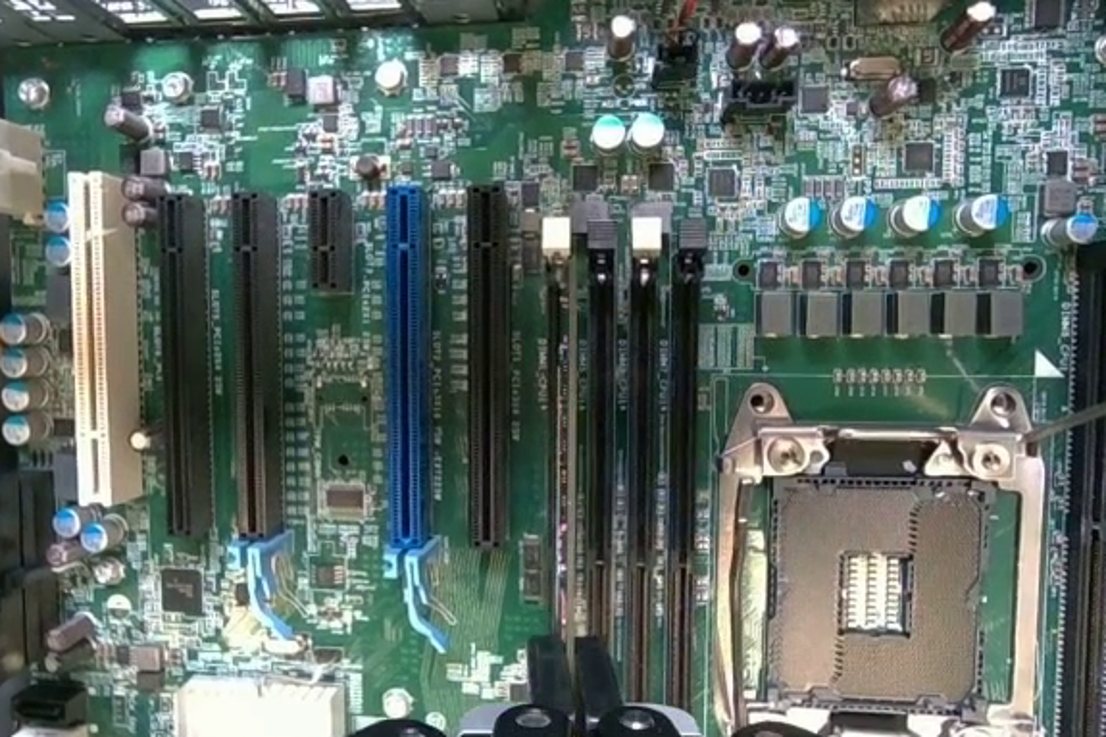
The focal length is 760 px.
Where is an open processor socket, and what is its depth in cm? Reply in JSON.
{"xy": [878, 587], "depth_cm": 18.6}
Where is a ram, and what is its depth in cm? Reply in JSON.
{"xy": [562, 443], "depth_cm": 19.2}
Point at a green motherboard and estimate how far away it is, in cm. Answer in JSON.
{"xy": [356, 482], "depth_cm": 20.2}
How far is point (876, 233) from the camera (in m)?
0.18
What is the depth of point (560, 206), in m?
0.19
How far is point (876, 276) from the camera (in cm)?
18.3
